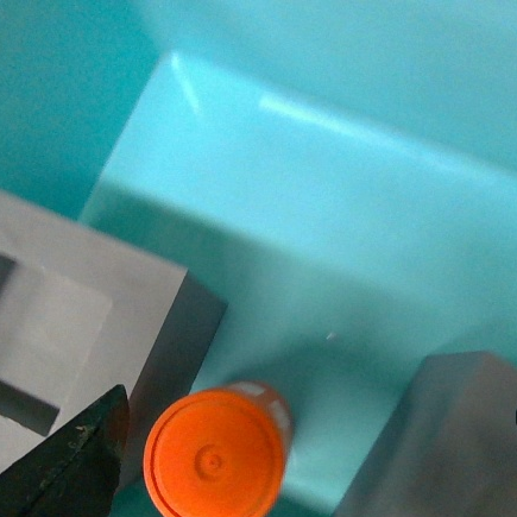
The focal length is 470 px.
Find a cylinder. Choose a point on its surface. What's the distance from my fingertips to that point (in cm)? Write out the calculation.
Where the fingertips would meet: pixel (311, 397), depth ~ 10.0 cm
Cylinder: pixel (215, 461), depth ~ 14.8 cm
Ahead = object depth - fingertip depth = 14.8 - 10.0 = 4.8 cm
Right of the fingertips ~ -2.6 cm
Down from the fingertips ~ 3.1 cm
Straight-line distance = sqrt(ahead**2 + right**2 + down**2) = sqrt(4.8**2 + (-2.6)**2 + 3.1**2) = 6.3 cm
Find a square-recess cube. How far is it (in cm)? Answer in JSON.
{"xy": [35, 340], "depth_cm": 17.5}
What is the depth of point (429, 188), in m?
0.238
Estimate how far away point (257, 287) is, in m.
0.238
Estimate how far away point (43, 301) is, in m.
0.177
